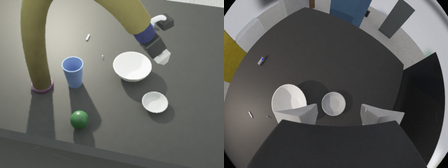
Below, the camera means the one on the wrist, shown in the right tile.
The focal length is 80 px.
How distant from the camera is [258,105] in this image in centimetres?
28.0

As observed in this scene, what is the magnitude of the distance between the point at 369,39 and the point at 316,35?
35.2cm

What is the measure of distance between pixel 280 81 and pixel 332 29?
45.1 centimetres

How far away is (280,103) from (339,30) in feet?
1.779

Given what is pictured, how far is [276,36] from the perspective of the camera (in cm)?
39.1

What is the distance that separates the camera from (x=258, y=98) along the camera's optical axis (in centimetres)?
28.9

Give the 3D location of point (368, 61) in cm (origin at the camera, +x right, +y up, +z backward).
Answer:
(18.4, 12.7, -42.6)

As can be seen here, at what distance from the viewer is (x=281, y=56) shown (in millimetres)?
362

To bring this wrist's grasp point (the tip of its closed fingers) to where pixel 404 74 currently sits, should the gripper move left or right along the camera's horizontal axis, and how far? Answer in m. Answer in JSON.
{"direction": "right", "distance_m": 0.561}

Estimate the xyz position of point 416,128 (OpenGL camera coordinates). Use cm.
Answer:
(35.6, -19.5, -19.0)

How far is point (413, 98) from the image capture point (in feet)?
1.012

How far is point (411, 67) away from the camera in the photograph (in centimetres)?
43.4

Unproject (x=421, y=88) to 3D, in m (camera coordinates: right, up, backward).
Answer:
(0.479, -0.027, -0.275)

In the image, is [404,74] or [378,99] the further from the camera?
[404,74]

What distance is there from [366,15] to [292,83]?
281.8 cm

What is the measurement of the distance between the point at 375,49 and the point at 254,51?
0.862 metres

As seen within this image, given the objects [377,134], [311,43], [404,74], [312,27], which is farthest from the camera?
[404,74]

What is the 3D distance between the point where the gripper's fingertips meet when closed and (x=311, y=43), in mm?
420

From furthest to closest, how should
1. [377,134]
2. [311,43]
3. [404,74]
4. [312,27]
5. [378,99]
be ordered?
[404,74] → [312,27] → [311,43] → [378,99] → [377,134]

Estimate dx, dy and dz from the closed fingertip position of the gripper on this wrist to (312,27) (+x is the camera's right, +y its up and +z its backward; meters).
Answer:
(-0.161, 0.416, -0.334)

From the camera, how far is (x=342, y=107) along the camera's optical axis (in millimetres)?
334

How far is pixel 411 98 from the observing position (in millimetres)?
317

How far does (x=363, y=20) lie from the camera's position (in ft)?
5.669

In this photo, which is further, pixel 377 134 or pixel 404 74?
pixel 404 74

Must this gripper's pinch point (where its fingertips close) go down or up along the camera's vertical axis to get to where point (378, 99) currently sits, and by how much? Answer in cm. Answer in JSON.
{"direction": "down", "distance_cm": 4.9}

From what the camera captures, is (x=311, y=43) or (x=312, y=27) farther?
(x=312, y=27)

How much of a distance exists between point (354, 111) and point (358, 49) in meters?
0.345
